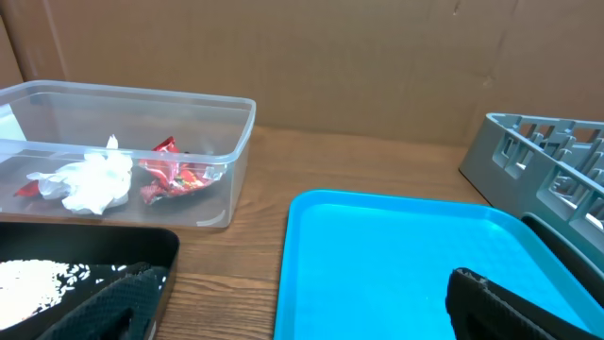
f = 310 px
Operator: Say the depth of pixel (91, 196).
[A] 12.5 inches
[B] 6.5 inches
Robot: [A] 12.5 inches
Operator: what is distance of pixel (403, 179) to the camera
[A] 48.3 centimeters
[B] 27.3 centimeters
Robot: [A] 48.3 centimeters
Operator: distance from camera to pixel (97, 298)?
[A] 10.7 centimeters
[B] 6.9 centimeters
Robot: [B] 6.9 centimeters
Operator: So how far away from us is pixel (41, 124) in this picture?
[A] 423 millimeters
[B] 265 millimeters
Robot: [A] 423 millimeters
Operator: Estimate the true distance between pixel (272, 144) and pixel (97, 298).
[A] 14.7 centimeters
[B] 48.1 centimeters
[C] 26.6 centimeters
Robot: [B] 48.1 centimeters
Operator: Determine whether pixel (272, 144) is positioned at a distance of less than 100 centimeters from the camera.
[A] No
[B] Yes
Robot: [B] Yes
